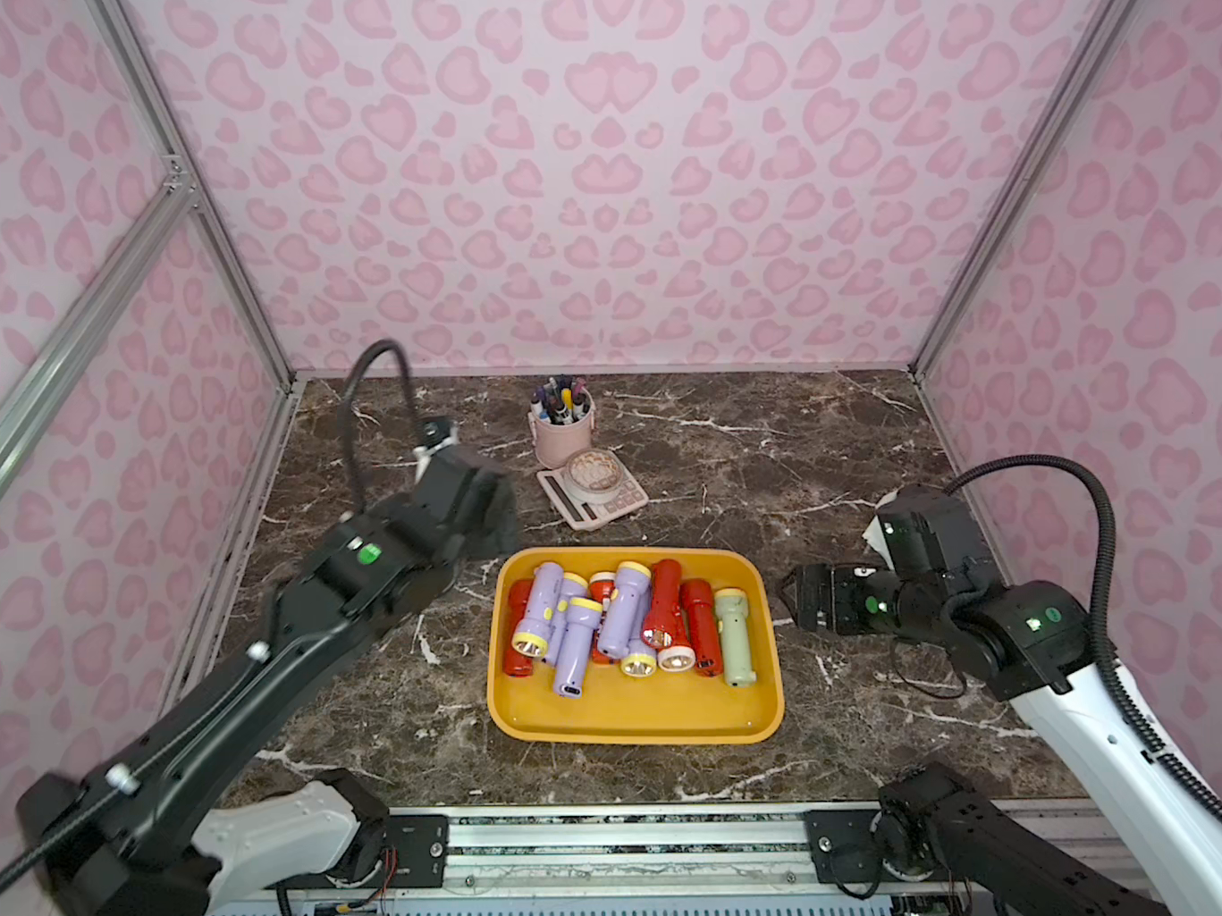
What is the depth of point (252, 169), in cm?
96.4
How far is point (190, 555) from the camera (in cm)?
99.6
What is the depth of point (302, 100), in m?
0.90
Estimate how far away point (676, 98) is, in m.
0.91
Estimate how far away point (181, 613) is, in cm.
96.9
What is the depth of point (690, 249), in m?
1.08
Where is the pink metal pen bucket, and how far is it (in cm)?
(559, 448), 106.6 cm
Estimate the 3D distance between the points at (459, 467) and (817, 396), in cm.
84.6
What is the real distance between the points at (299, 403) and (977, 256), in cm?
116.4
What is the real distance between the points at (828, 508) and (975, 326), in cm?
41.7
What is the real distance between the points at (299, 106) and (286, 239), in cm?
22.1
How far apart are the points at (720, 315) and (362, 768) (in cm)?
88.2
